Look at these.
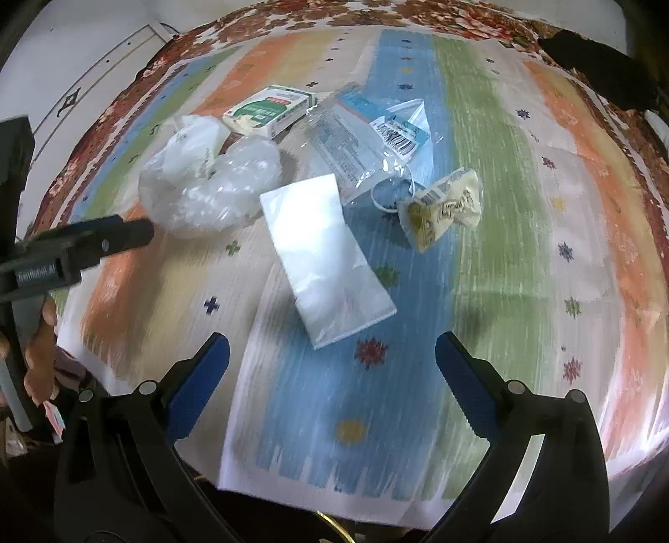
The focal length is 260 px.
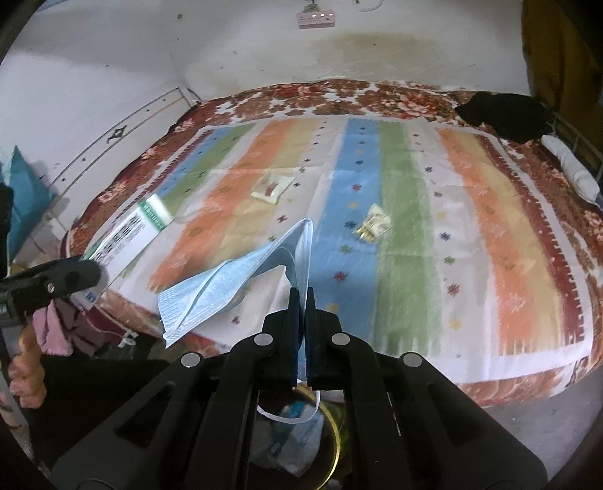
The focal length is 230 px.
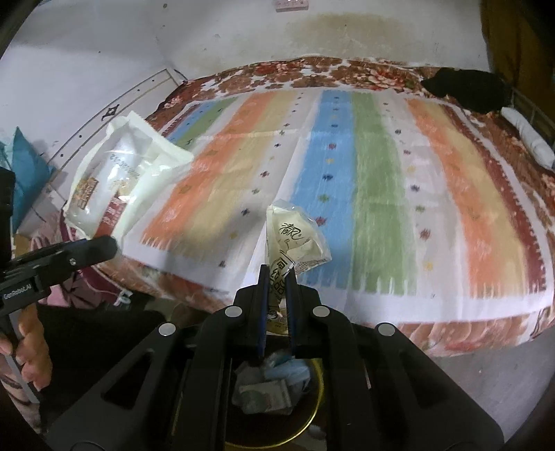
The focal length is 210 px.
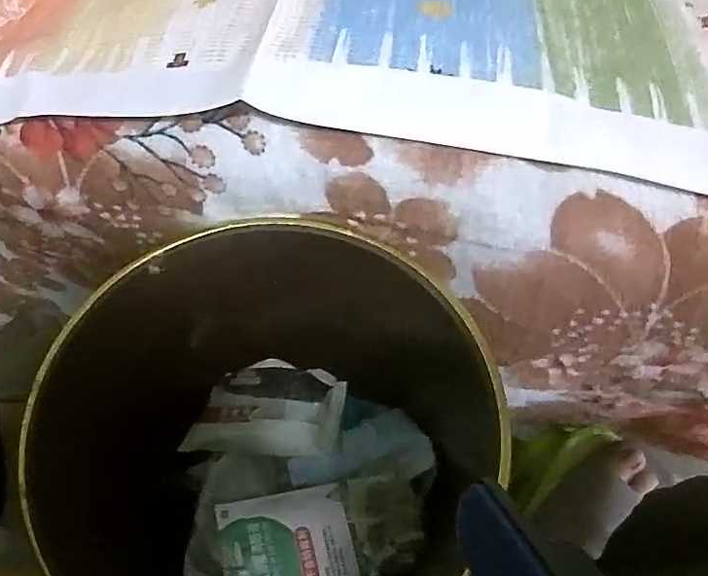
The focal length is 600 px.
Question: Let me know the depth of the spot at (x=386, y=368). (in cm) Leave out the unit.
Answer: 40.0

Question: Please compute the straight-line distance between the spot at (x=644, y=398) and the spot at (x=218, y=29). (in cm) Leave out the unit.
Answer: 38.3

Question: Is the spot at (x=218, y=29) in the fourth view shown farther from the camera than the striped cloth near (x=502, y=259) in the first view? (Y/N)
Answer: Y.

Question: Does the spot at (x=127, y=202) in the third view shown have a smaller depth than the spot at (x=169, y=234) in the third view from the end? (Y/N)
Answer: Y.

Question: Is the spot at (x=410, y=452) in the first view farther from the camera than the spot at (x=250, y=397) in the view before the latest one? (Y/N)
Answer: N.

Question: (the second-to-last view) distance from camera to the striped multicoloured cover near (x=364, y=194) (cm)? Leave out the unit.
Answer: 38.0

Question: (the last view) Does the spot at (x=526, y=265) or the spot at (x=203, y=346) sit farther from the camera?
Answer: spot at (x=203, y=346)

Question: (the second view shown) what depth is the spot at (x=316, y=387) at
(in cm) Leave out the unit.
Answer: 6.7

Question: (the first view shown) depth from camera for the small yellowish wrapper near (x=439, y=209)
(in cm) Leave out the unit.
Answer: 17.7

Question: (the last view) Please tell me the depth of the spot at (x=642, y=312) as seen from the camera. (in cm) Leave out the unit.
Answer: 31.4

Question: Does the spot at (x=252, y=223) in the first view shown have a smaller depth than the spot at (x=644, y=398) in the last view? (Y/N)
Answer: Y.

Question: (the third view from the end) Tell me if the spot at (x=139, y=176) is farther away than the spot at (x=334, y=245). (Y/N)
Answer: Y.

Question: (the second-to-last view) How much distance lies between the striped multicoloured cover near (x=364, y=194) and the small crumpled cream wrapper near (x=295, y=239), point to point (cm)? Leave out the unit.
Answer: 31.0

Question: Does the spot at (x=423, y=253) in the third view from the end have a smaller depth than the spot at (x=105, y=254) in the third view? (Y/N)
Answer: N.

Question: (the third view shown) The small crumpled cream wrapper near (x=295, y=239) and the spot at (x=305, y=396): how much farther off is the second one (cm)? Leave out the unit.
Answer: 20.3

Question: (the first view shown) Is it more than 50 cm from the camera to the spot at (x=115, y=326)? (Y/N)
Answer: N.

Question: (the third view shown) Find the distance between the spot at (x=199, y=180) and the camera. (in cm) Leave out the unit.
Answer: 50.5

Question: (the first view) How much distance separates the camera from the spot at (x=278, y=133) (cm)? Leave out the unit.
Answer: 26.5

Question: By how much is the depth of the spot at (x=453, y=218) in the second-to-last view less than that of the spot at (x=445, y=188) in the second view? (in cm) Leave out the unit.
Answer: 16.4

